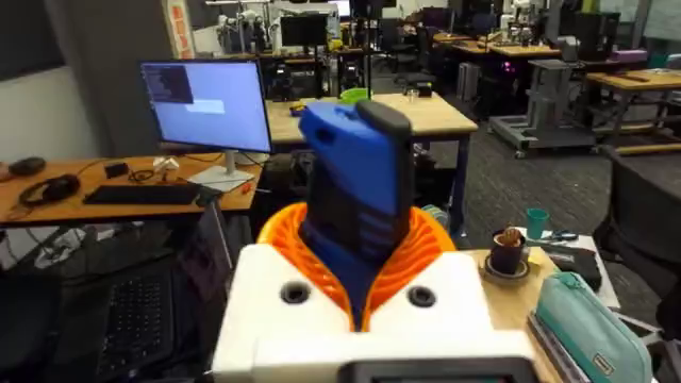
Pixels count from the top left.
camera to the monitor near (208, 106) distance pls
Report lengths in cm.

160.3 cm.

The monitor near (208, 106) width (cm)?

37.0 cm.

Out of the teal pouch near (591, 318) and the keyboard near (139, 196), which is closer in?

The teal pouch.

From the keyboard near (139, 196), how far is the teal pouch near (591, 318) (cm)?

159.1 cm.

